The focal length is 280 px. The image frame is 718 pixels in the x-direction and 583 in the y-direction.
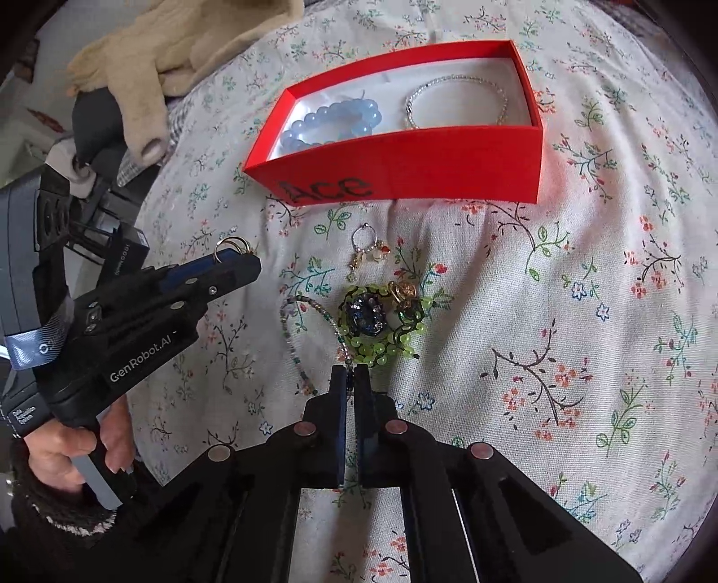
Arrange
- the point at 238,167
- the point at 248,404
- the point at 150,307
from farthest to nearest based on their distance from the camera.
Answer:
the point at 238,167
the point at 248,404
the point at 150,307

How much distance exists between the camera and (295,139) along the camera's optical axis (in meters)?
0.167

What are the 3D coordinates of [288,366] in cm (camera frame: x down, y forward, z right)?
(4.0, 16.7, -3.9)

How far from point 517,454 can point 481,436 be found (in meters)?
0.020

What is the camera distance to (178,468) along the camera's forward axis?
183 mm

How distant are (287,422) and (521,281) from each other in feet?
0.498

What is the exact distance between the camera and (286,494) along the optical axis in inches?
2.10

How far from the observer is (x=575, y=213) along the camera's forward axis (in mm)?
107

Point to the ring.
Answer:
[235, 243]

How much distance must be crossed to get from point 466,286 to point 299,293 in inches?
4.13

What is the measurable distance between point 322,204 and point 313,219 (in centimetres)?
1.5

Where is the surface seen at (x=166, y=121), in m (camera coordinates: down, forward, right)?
(-0.543, 0.550, -0.551)

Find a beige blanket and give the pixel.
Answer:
[180,41]

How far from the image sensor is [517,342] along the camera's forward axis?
110mm

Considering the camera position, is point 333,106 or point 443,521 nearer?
point 443,521

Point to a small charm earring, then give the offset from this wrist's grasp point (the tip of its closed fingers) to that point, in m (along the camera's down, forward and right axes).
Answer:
(366, 251), offset (-0.068, 0.039, 0.008)

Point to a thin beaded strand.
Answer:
[309, 323]

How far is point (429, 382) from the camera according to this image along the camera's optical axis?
12.5 centimetres

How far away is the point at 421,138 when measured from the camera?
0.104m

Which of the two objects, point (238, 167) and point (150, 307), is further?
point (238, 167)

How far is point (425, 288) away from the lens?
0.139 m
